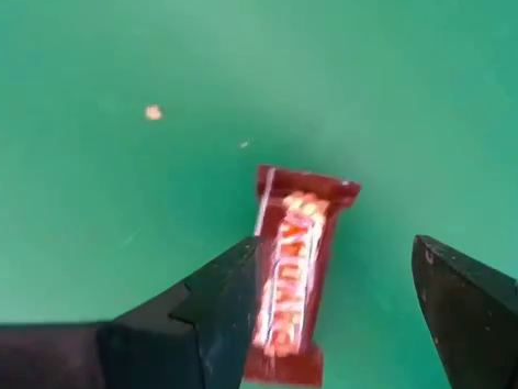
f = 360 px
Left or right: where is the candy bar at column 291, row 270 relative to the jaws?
left
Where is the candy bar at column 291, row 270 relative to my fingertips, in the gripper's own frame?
Left by 1.6cm / down by 2.5cm / forward by 2.9cm
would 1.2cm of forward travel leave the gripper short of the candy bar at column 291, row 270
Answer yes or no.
Yes
